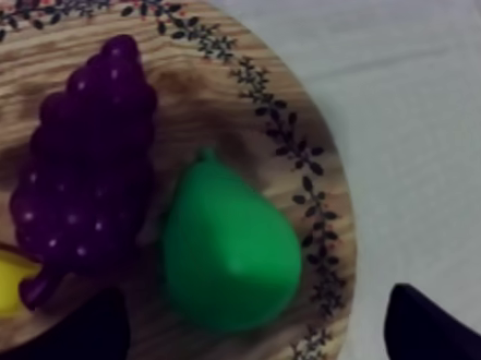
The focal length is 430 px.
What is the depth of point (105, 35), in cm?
20.1
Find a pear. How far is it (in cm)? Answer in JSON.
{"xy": [232, 256], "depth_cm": 16.3}
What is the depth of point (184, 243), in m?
0.167
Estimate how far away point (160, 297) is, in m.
0.207
